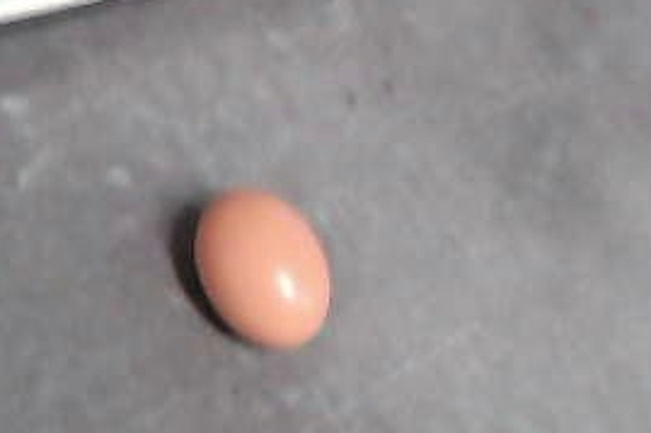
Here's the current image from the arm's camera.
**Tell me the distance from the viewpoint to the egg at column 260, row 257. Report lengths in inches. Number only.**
14.5

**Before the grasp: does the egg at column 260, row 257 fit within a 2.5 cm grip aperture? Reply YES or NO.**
NO.

